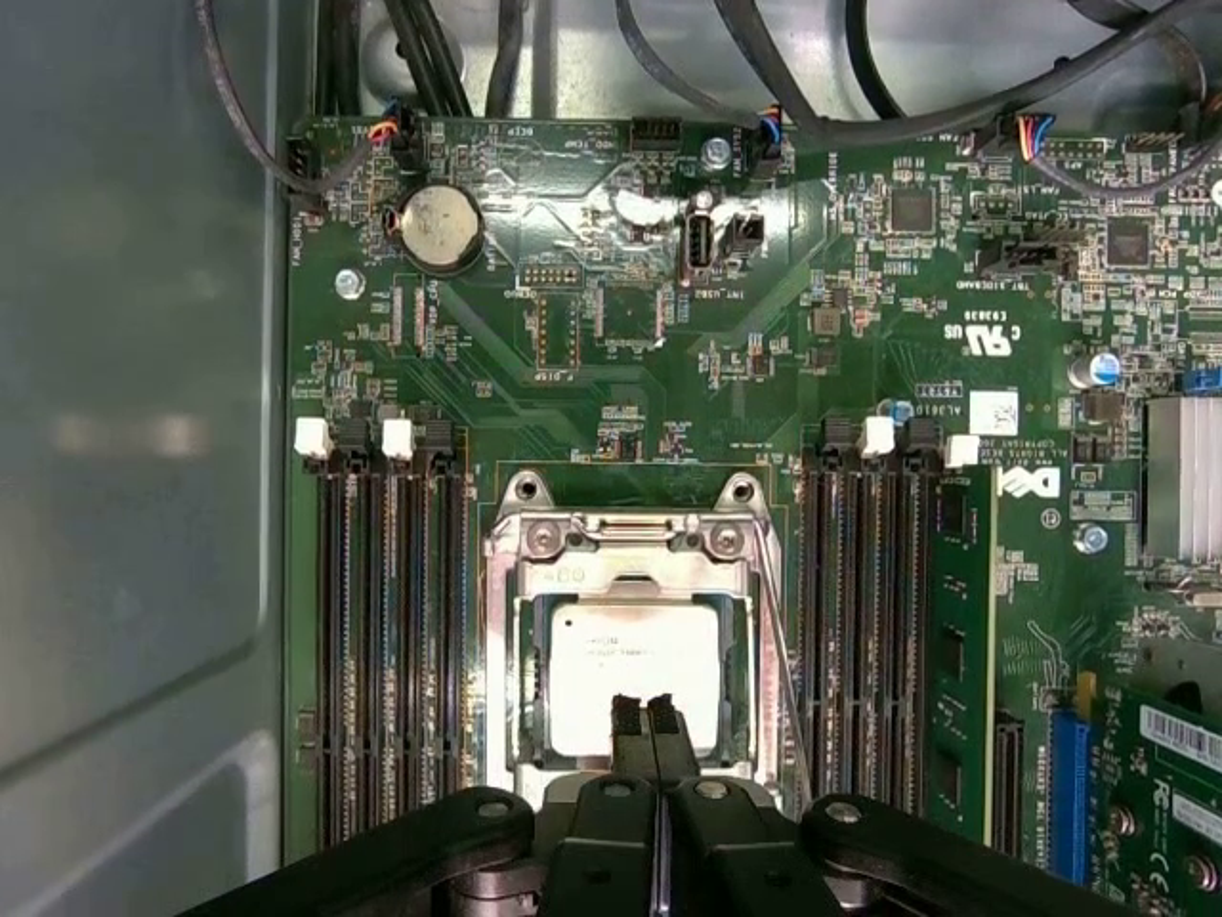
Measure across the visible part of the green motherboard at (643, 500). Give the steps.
Real size: about 23.0 cm
Opposite edges: (289, 479), (1181, 532)
Size in the image = sqrt((1181 - 289)^2 + (532 - 479)^2) = 894 px
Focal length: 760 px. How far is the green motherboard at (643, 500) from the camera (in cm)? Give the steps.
Distance from the camera = focal length * real size / size in the image = 760 * 23.0 / 894 = 19.6 cm
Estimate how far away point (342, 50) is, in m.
0.213
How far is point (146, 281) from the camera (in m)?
0.142
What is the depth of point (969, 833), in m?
0.177
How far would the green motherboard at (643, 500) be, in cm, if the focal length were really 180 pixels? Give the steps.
Distance from the camera = focal length * real size / size in the image = 180 * 23.0 / 894 = 4.6 cm
